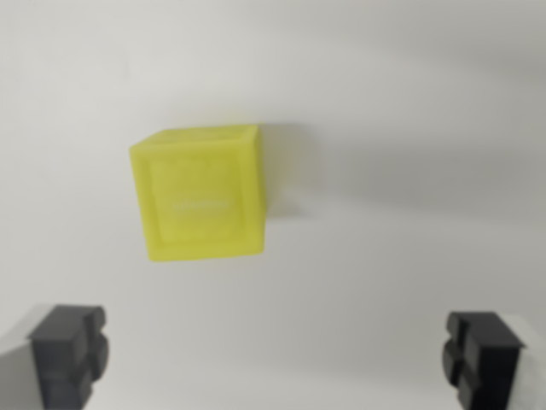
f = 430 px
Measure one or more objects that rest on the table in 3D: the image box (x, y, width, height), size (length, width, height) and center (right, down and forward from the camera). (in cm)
yellow cube: [130, 126, 135, 135], [5.7, 5.6, 5.0], [-3.3, -1.0, 22.0] cm

